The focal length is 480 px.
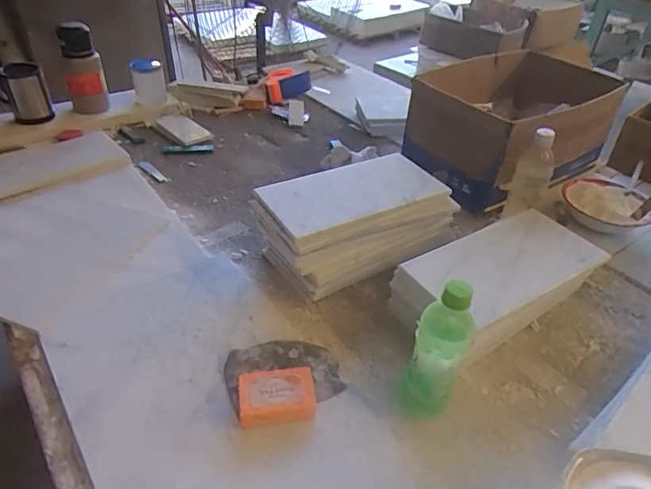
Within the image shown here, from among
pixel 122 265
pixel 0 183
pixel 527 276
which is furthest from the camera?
pixel 0 183

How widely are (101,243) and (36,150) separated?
0.408 m

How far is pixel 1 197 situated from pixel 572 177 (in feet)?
3.951

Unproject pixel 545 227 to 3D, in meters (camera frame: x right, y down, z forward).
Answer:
(0.363, -0.028, 0.789)

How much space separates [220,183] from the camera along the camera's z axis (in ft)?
3.383

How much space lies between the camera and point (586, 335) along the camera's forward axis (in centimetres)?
73.0

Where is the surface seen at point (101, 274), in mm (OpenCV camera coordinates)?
(-372, 49, 791)

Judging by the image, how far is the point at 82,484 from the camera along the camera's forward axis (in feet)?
1.751

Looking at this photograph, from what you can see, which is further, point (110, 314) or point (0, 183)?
point (0, 183)

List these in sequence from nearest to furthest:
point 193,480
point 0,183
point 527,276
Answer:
point 193,480
point 527,276
point 0,183

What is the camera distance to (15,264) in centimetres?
79.3

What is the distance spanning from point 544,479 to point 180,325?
0.514m

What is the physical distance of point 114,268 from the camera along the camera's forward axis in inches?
31.62

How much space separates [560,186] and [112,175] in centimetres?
95.8

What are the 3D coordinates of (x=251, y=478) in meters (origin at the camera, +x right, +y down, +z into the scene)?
(-0.084, 0.263, 0.538)

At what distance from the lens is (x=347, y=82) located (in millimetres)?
1464

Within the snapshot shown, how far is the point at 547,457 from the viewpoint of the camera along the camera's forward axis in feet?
1.869

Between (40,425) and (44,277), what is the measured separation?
270mm

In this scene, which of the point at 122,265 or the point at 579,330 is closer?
the point at 579,330

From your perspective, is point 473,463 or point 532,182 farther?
point 532,182

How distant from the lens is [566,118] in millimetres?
856

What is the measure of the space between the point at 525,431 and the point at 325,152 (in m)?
0.705

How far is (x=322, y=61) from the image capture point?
147.1 cm
